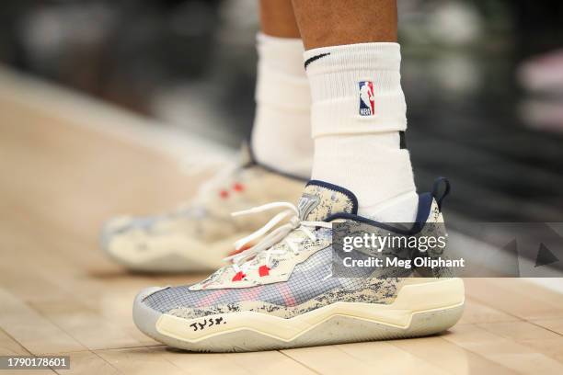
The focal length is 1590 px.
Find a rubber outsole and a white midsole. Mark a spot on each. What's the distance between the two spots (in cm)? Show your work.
Rubber outsole: pixel (310, 323), depth ~ 152.3 cm
White midsole: pixel (315, 317), depth ~ 152.6 cm
Offset in the image plane ~ 0.7 cm
Depth offset = 152.6 - 152.3 = 0.3 cm
Total distance = sqrt(offset in the image plane**2 + depth offset**2) = sqrt(0.7**2 + 0.3**2) = 0.8 cm
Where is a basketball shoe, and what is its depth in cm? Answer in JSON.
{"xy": [304, 286], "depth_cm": 152.8}
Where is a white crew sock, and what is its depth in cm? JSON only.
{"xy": [362, 128], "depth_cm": 153.6}
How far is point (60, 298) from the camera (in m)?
1.758
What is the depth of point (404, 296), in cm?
154.9
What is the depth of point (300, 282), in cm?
153.0
